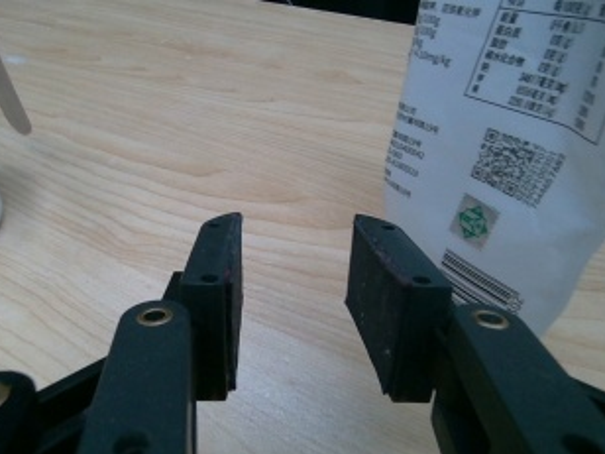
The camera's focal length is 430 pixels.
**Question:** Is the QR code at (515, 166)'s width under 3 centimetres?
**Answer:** Yep

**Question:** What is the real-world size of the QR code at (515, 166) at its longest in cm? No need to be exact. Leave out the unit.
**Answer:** 2

